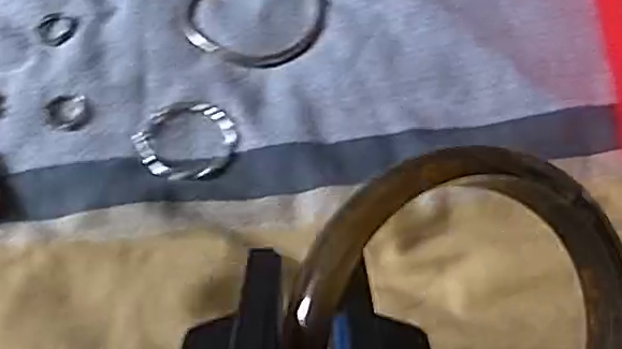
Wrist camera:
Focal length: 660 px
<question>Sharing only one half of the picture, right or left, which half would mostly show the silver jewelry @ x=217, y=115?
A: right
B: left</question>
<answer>B</answer>
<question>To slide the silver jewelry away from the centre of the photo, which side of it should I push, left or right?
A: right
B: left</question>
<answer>A</answer>
